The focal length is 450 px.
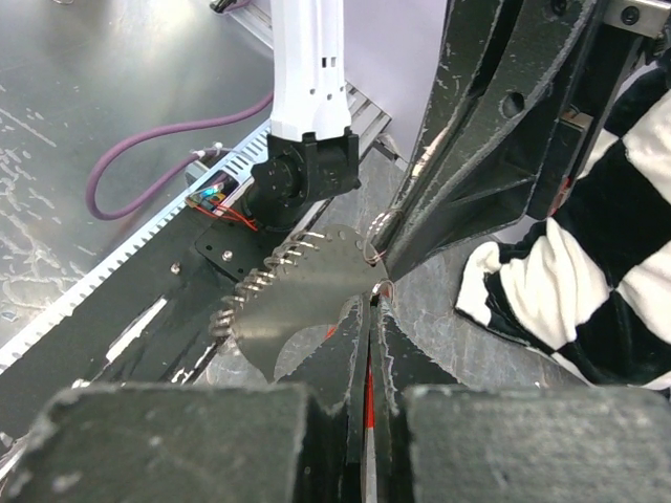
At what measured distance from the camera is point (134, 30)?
1.914 feet

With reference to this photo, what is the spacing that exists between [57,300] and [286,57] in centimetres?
28.4

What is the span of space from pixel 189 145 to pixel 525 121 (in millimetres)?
444

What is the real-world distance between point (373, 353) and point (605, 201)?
52.7 cm

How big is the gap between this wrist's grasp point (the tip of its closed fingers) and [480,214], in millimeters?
77

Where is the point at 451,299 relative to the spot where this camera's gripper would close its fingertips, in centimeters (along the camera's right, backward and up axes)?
(14.8, -46.2, -4.8)

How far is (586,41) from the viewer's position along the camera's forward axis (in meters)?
0.147

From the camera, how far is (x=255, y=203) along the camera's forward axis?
0.496m

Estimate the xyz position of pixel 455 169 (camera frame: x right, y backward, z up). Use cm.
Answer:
(4.4, -16.4, 3.0)

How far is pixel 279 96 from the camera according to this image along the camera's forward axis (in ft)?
1.335

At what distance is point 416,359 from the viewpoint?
89 millimetres

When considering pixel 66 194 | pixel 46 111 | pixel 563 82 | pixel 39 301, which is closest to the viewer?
pixel 563 82

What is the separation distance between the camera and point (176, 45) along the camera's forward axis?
0.605m

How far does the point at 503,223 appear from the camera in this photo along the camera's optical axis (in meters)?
0.197

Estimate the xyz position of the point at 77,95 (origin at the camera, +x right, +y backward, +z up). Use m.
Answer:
(-0.273, -0.504, 0.165)

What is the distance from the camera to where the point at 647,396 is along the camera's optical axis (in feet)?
0.106

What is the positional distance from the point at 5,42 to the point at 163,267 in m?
0.292

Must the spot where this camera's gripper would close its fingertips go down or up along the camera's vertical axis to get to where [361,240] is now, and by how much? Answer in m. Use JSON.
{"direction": "up", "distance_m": 0.021}

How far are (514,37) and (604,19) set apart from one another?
0.032 m

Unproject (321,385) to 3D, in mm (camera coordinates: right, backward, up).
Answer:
(-2, -77, -23)

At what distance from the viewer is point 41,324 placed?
39.1 cm

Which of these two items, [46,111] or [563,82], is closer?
[563,82]

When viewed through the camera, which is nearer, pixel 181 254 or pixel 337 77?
pixel 337 77

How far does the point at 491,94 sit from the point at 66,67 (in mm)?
516

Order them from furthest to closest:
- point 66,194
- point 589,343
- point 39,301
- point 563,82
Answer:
point 589,343 > point 66,194 > point 39,301 > point 563,82

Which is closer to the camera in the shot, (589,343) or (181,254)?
(181,254)

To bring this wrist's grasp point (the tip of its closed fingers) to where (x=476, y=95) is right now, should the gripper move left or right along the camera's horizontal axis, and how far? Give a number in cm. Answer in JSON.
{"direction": "right", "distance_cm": 4.1}
